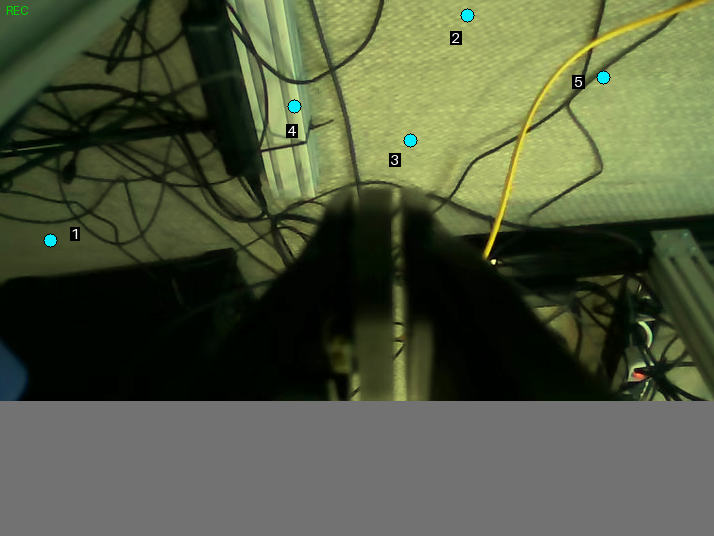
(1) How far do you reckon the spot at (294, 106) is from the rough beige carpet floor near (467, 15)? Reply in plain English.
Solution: About 22.4 cm apart.
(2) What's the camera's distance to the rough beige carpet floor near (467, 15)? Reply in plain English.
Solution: 59.5 cm, roughly.
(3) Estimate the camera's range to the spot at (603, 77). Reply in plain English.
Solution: The depth is 63.5 cm.
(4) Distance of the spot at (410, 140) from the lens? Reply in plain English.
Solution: Roughly 69.4 cm.
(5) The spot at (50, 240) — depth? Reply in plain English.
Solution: 79.6 cm from the camera.
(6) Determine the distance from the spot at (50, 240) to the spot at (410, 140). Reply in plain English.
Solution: My estimate is 55.1 cm.
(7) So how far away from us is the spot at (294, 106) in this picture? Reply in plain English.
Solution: About 63.4 cm from the camera.
